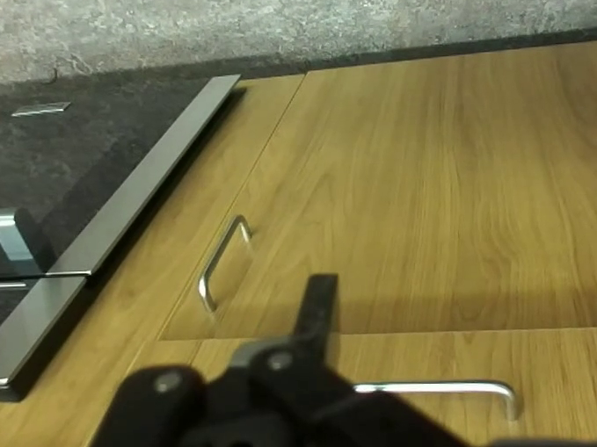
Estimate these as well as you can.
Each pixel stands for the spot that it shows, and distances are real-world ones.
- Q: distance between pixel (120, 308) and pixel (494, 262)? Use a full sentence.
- As the crow flies, pixel (120, 308) to pixel (494, 262) is 12.6 in.
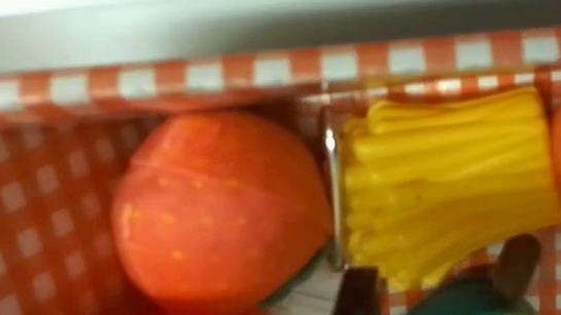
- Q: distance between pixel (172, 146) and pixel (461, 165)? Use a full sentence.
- As the crow flies, pixel (172, 146) to pixel (461, 165) is 2.9 in.
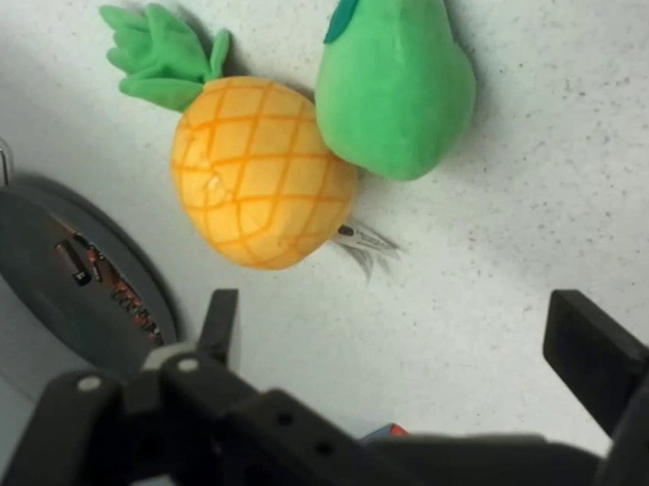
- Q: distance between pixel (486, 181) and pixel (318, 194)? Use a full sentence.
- As the crow flies, pixel (486, 181) to pixel (318, 194) is 3.2 in.
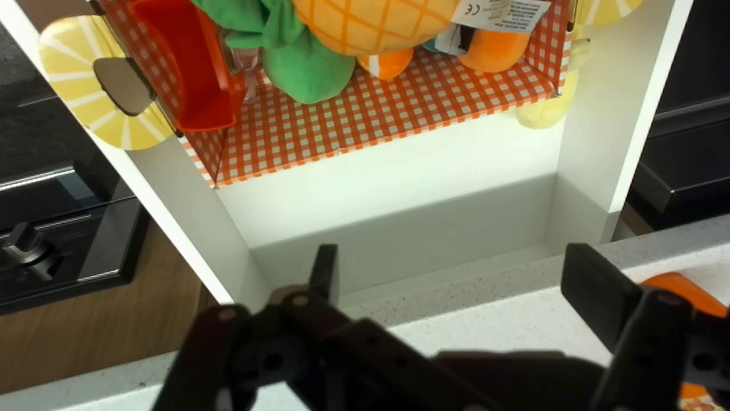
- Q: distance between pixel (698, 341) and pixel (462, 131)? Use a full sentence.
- As the crow flies, pixel (698, 341) to pixel (462, 131) is 13.3 in.
